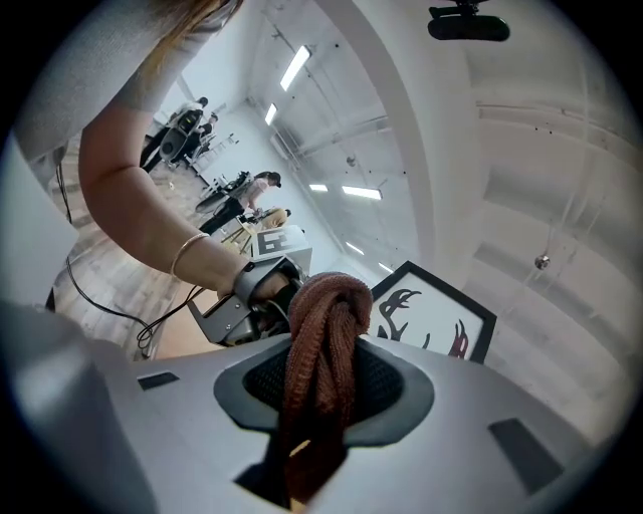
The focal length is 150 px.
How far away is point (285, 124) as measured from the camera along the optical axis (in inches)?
165.21

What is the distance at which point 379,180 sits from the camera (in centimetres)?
359.5

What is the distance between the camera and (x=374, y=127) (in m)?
2.239

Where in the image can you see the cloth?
(325, 330)

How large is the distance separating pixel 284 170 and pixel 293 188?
0.855 metres

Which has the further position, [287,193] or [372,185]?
[287,193]

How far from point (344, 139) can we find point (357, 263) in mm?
5146

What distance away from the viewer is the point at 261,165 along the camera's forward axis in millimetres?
5255

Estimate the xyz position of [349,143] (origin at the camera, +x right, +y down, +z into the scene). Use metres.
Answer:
(0.582, -2.948, 3.279)

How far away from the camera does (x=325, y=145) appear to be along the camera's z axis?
3752 millimetres

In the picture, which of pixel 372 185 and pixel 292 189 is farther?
pixel 292 189

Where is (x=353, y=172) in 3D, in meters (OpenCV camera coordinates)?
(0.809, -2.615, 4.155)

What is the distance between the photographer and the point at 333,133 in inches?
124.13

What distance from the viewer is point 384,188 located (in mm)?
3685

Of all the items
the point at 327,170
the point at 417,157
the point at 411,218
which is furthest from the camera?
the point at 327,170

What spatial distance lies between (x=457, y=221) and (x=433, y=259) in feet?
1.907

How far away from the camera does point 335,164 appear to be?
446.4 cm

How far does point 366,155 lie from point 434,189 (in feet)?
9.672
